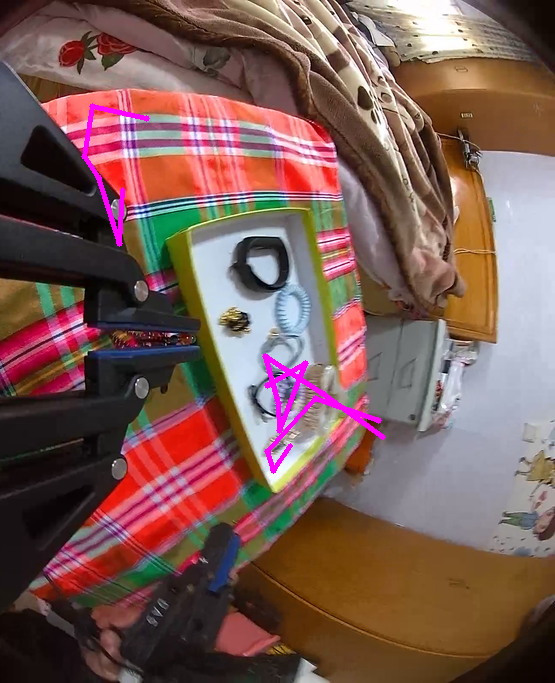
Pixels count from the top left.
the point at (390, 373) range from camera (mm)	877
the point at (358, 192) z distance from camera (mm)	449
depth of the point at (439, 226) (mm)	819
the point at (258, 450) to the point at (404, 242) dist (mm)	593
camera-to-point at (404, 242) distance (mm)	564
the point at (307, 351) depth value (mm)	318
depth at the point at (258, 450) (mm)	278
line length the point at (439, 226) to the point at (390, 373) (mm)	642
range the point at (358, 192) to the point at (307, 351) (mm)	367
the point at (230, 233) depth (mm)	220
